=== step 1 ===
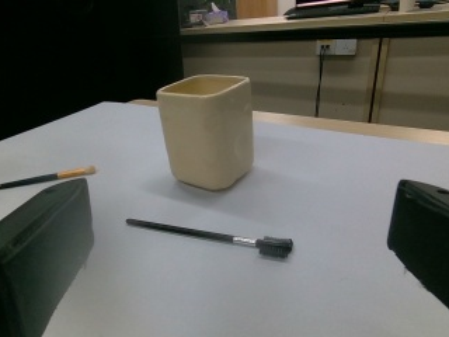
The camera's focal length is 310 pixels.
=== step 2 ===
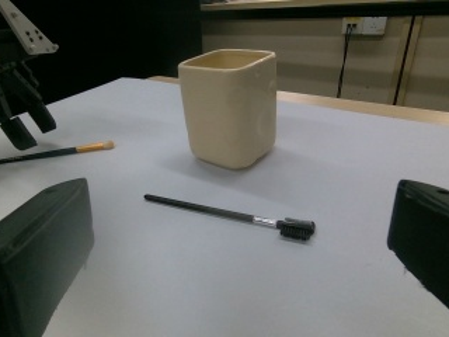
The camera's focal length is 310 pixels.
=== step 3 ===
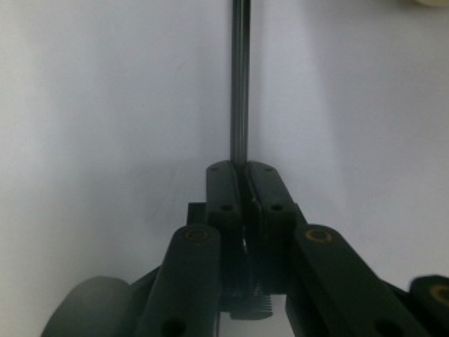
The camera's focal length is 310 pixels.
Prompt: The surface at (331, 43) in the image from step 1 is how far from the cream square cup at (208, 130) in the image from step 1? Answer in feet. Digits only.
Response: 4.2

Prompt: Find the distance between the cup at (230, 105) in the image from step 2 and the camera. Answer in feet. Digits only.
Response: 0.9

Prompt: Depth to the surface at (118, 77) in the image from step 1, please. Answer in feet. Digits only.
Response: 3.8

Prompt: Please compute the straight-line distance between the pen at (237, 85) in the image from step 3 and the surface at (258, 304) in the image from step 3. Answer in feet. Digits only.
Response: 0.2

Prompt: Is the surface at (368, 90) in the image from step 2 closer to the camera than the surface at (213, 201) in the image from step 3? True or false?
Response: false

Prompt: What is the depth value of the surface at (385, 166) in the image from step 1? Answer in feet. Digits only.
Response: 1.2

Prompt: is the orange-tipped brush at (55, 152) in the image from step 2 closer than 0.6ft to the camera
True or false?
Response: false

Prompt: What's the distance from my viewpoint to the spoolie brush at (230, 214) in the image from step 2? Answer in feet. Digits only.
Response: 0.9

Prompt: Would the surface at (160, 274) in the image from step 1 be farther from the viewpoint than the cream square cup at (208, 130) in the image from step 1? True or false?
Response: false

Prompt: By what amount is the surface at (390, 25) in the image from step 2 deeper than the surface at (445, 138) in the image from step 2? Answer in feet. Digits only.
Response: 3.0

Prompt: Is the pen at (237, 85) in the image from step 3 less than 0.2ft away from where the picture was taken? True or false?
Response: false

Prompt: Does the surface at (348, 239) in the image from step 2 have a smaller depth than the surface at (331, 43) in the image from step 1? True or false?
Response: true

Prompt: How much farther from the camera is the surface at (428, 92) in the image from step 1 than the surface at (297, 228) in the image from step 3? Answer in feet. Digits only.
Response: 4.0

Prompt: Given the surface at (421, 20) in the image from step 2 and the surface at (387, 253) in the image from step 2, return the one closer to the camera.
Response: surface at (387, 253) in the image from step 2

